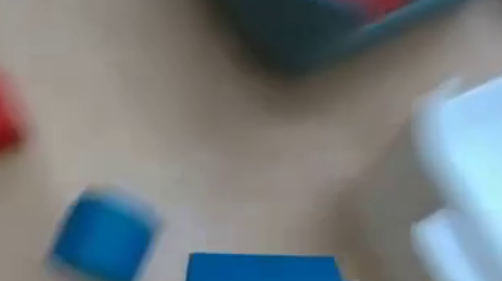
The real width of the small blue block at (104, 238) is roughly 3.5 centimeters.
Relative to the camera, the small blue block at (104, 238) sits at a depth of 20.1 centimeters.
